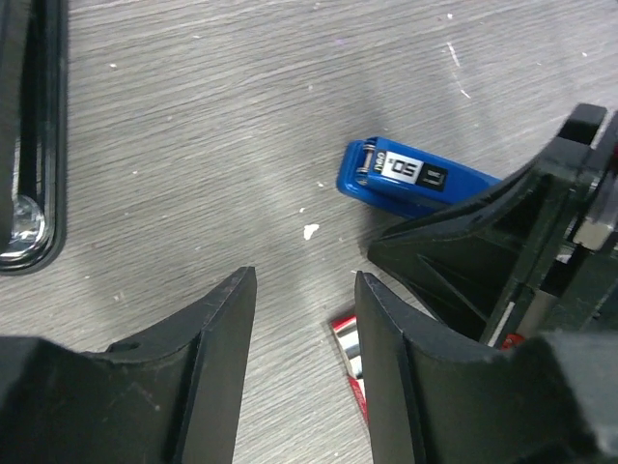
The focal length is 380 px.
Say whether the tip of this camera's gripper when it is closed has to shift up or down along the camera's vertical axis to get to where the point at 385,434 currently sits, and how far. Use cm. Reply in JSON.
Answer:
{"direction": "down", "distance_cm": 3.2}

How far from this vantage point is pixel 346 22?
0.223 m

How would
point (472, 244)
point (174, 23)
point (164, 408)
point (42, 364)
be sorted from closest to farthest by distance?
point (42, 364) → point (164, 408) → point (472, 244) → point (174, 23)

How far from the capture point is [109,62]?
0.184 m

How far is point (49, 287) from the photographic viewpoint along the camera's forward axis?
0.585 ft

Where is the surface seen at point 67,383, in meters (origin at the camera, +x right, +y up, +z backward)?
(-0.025, -0.016, -0.039)

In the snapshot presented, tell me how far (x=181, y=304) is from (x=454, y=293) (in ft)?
0.456

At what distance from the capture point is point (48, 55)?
0.552ft

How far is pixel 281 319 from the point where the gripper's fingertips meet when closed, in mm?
74

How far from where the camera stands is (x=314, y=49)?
0.218 m

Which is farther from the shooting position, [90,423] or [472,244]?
[472,244]

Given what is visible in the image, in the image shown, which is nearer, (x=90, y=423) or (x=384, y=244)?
(x=90, y=423)

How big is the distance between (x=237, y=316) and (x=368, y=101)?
167mm

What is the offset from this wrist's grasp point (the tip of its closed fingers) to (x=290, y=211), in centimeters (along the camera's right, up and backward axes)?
(-0.8, 3.0, -6.6)

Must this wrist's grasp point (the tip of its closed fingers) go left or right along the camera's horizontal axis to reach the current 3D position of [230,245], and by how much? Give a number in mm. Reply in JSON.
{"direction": "left", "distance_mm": 40}

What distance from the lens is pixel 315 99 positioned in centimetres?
21.8

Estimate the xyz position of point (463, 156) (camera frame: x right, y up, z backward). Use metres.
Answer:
(0.104, 0.052, -0.252)

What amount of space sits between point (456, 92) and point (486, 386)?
0.801 feet

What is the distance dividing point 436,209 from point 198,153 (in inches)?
5.19

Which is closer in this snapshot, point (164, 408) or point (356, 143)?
point (164, 408)

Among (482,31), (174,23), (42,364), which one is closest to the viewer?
(42,364)

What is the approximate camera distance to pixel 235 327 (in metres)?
0.109

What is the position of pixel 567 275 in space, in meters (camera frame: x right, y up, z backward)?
(0.095, -0.015, -0.137)

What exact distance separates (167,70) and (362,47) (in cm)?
11.4

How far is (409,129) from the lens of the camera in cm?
23.9

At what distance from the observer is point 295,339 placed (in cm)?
21.8

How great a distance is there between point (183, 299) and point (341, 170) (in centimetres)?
11.2
